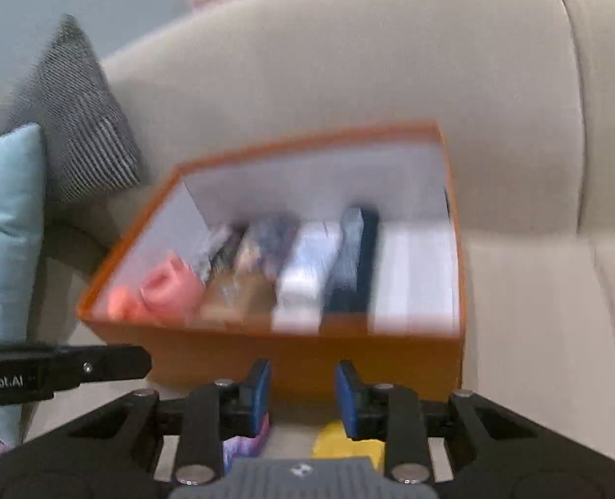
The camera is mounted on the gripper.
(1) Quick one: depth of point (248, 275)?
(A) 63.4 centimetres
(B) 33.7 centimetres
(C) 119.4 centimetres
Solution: B
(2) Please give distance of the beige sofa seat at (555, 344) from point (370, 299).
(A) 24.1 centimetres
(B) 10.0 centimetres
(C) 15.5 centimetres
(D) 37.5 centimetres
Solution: C
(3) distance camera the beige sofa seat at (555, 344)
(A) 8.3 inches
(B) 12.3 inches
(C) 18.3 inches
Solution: A
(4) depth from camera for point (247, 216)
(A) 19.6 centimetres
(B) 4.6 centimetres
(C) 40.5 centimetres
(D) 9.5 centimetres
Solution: C
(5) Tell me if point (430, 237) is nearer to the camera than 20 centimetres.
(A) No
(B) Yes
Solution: A
